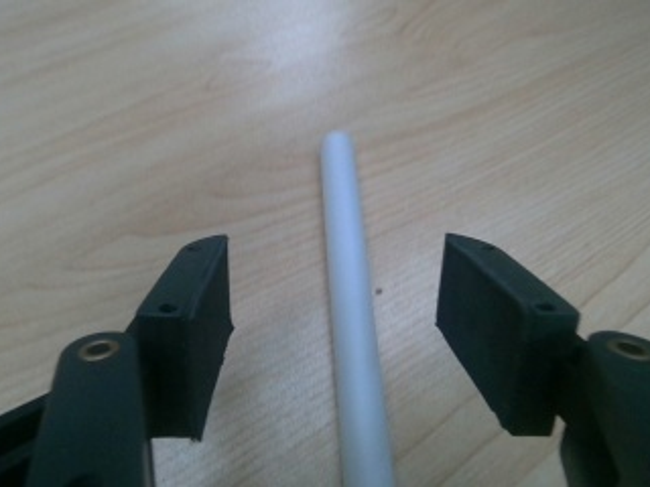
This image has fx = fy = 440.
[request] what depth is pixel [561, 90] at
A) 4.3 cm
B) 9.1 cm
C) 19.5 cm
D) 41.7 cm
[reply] C) 19.5 cm
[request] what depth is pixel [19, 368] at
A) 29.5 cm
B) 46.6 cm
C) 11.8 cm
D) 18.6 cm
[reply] C) 11.8 cm
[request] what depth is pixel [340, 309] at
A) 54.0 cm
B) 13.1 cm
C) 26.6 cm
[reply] B) 13.1 cm
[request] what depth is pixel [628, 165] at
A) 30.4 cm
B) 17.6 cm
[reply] B) 17.6 cm
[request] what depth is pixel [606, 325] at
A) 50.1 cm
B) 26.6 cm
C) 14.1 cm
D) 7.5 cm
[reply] C) 14.1 cm
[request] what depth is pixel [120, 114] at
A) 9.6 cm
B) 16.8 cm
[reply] B) 16.8 cm
